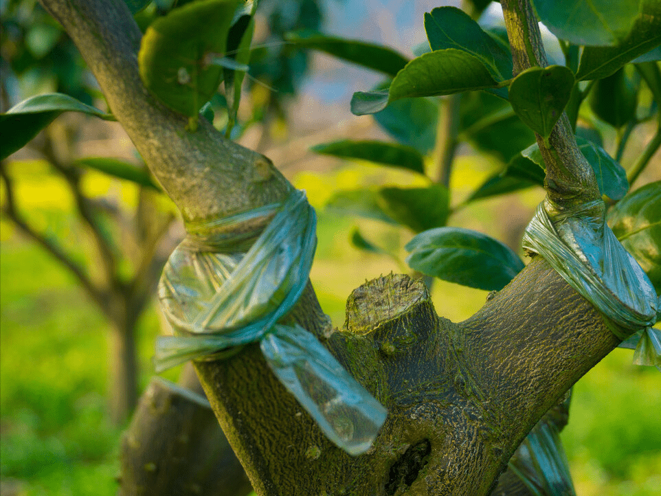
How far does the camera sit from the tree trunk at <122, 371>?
198.4 cm.
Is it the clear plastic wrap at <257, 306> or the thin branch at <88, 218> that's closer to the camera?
The clear plastic wrap.
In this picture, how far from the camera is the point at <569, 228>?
43.4 cm.
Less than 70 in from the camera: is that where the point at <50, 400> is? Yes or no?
No.
